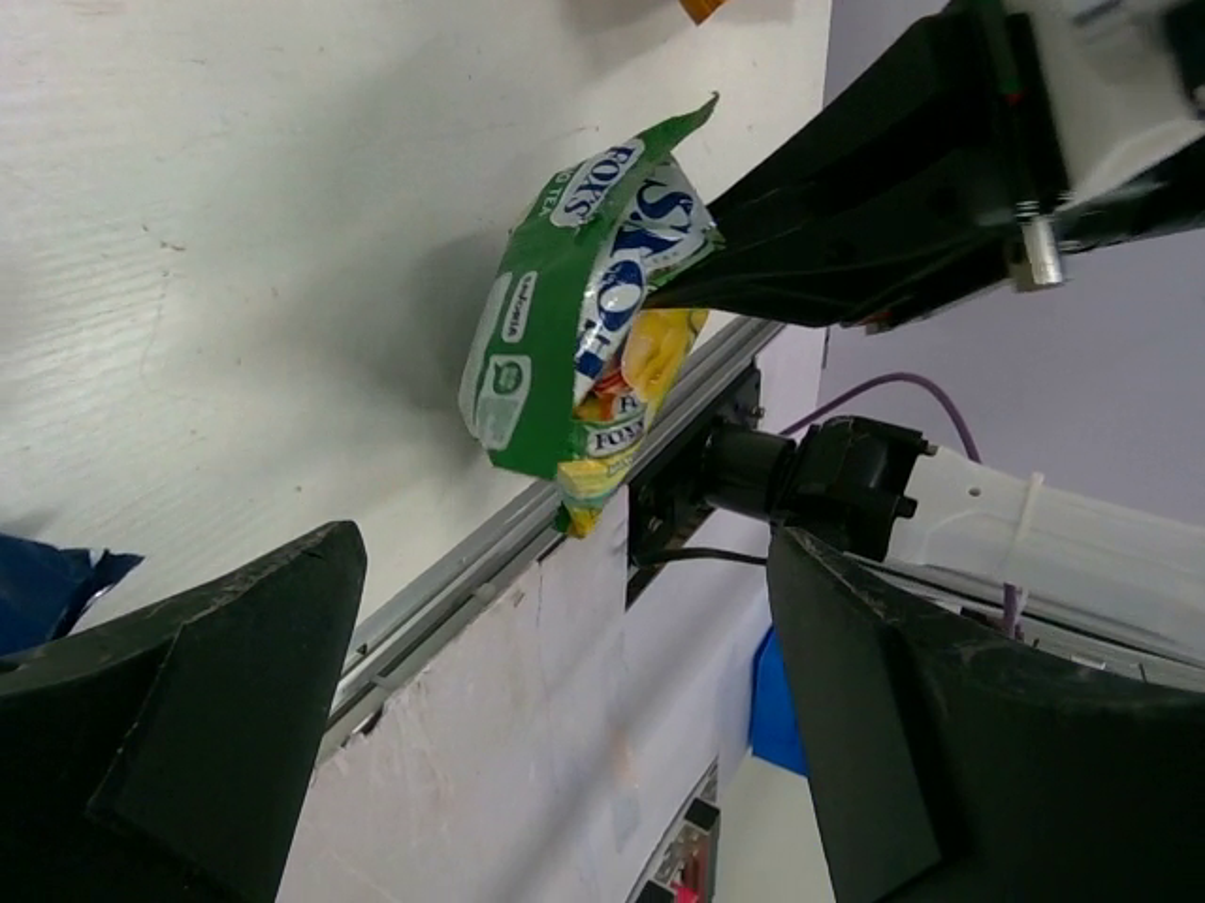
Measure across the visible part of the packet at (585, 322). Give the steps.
True size ≈ 12.8 cm
Edges: (510, 470), (693, 111)
Size in pixels = √((693 - 510)² + (470 - 111)²) = 403 px
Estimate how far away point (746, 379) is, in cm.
58.4
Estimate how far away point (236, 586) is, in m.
0.107
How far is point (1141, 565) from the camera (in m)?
0.390
